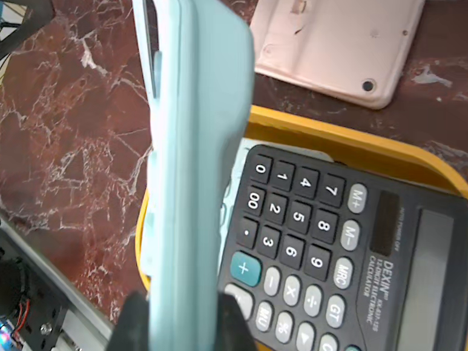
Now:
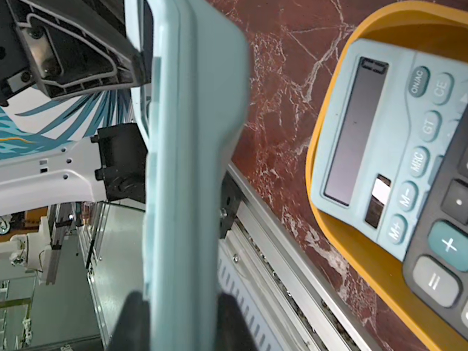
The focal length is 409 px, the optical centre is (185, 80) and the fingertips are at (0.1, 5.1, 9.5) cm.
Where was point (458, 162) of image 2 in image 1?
[243, 204]
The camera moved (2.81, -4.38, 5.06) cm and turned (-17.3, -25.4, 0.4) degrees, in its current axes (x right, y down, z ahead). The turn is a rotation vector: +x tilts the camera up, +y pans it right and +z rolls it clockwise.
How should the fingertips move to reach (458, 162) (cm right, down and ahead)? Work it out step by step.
Match in image 1: (243, 204)
Lens distortion: small, but non-square pixels can throw off triangulation
Estimated depth ≈ 21.2 cm
Right of the camera ≈ 14.2 cm
Down from the camera ≈ 4.0 cm
Offset = (right, down, depth) - fingertips = (14.2, 4.0, 21.2) - (0.1, 5.1, 9.5) = (14.1, -1.1, 11.7) cm
If I closed now, would that point be between the fingertips? no
